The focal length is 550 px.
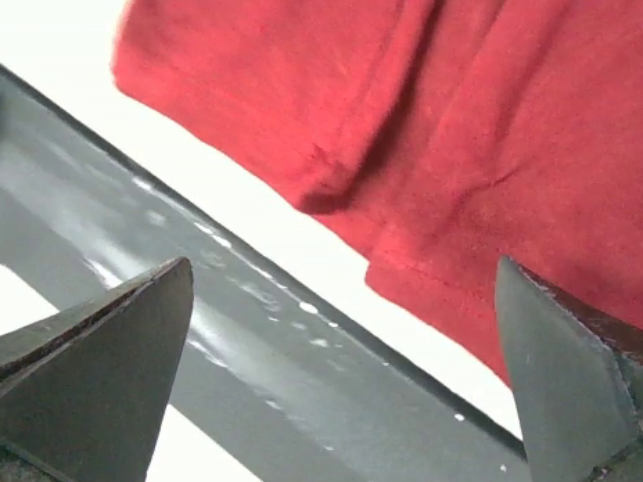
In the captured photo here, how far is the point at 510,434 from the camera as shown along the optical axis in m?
0.22

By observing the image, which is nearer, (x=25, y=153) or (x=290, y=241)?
(x=290, y=241)

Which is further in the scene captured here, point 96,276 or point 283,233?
point 96,276

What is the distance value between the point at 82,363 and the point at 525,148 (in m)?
0.14

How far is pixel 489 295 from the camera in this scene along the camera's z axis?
0.628 ft

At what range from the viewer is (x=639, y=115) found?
0.496 feet

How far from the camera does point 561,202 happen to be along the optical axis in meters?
0.17

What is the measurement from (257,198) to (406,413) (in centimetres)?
11.2

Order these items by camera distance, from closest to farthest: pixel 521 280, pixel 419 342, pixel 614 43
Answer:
pixel 521 280, pixel 614 43, pixel 419 342

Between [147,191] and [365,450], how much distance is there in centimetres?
16.0

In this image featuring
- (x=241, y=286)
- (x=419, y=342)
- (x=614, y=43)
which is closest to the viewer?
(x=614, y=43)

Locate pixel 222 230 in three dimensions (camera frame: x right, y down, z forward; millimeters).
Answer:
(-45, -5, 255)

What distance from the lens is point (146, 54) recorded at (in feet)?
0.73

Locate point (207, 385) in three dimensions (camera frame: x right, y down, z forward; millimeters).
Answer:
(-59, 75, 292)

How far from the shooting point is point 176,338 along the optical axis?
0.14m

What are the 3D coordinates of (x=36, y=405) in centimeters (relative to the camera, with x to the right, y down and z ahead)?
(-4.2, 2.4, 8.4)

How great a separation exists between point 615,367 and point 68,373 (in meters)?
0.09

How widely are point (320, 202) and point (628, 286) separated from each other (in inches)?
4.28

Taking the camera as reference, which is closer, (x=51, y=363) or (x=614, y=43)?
(x=51, y=363)

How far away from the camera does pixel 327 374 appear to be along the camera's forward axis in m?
0.25

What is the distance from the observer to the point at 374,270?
8.28 inches

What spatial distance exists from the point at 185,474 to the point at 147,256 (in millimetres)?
142

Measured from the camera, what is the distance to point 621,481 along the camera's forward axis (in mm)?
75
